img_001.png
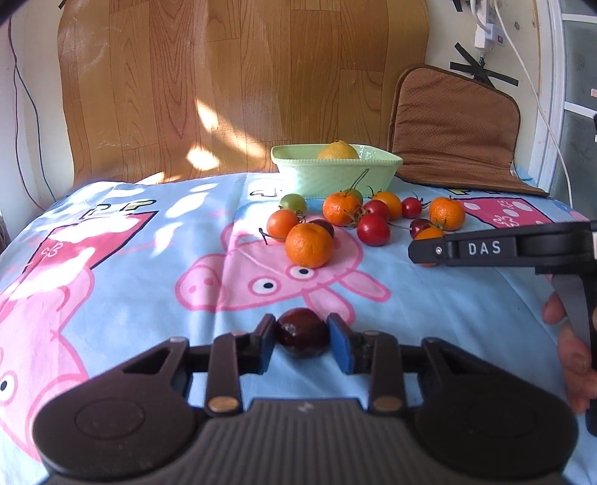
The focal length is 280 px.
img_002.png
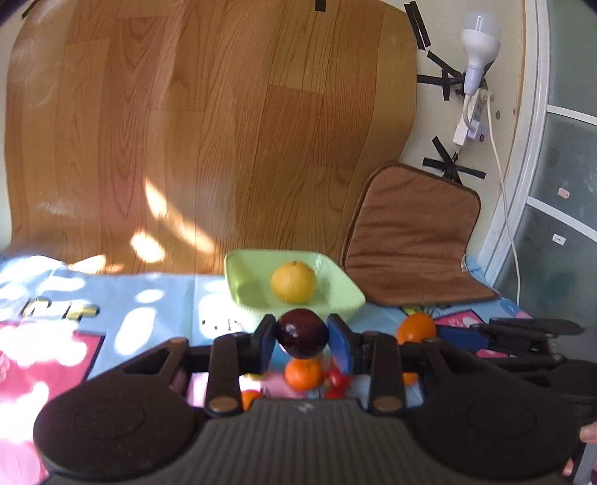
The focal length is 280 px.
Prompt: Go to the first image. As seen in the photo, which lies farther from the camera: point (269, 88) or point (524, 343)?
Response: Point (269, 88)

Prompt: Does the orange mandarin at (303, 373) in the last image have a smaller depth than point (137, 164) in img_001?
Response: Yes

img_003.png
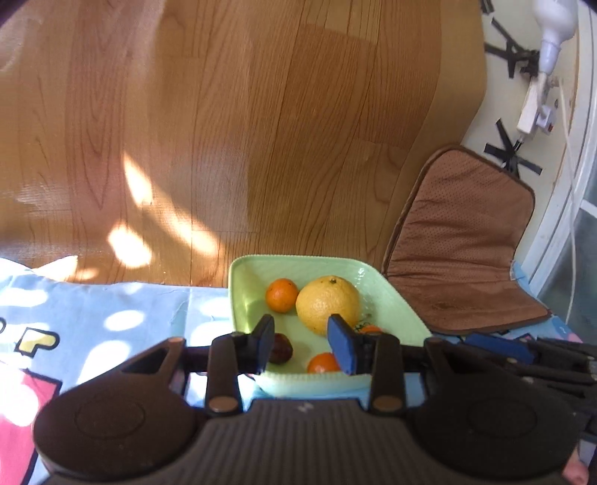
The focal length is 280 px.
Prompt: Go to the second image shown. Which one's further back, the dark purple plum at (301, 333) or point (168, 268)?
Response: Point (168, 268)

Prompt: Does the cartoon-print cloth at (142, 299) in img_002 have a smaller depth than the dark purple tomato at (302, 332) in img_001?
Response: No

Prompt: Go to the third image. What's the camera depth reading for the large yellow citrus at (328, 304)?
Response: About 0.260m

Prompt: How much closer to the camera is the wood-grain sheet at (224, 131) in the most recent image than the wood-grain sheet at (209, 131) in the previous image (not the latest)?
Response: 0.106m

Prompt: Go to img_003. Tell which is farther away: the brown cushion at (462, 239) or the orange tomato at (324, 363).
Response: The brown cushion

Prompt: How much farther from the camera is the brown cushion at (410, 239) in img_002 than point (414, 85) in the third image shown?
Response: 0.314m

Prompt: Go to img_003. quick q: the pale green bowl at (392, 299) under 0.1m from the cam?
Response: No

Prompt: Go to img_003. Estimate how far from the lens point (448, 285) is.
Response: About 0.424m

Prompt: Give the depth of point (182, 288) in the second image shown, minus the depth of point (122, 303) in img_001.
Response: 0.210m

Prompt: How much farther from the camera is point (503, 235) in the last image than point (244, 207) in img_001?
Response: 0.133m

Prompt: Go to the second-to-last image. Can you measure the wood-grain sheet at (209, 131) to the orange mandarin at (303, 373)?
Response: About 0.362m

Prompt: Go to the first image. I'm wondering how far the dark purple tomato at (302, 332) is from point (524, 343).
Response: About 0.160m

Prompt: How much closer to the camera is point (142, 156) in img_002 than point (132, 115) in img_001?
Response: 0.059m

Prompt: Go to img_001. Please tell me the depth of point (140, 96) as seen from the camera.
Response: About 0.408m

